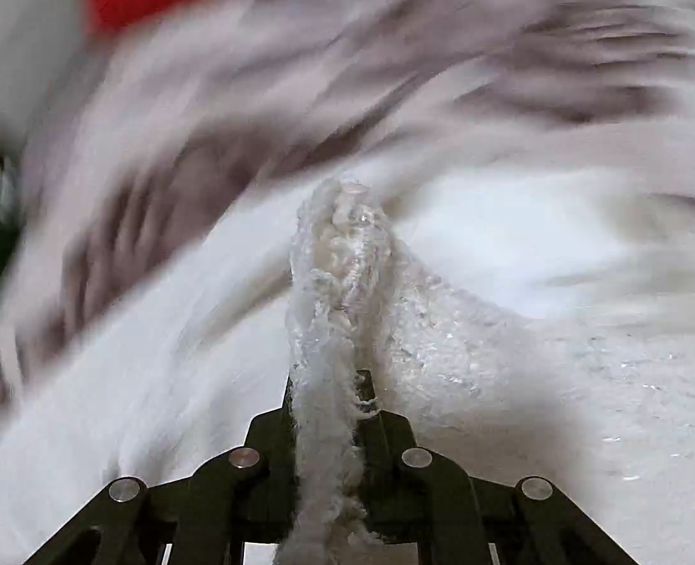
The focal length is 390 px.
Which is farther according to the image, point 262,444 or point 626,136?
point 626,136

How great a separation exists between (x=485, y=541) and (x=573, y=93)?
20.1 cm

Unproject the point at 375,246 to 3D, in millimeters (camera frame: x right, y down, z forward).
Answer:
(9, -11, 124)

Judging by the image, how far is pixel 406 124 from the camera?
0.174 meters

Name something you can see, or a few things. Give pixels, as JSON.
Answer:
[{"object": "garment", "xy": [618, 390]}, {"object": "white knit", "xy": [338, 295]}]

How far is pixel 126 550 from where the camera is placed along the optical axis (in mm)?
47

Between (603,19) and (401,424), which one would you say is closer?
(401,424)

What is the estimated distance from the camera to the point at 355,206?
0.128 meters

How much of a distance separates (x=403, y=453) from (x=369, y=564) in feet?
0.093

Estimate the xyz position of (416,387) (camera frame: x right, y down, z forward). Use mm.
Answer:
(21, 32, 113)

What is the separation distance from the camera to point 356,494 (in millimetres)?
75

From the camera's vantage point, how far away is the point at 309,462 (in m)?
0.079

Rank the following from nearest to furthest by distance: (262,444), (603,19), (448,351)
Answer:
(262,444)
(448,351)
(603,19)

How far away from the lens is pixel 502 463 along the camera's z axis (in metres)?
0.099

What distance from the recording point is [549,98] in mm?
162

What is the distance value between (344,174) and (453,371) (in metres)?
0.099

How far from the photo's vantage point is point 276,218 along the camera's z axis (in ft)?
0.548
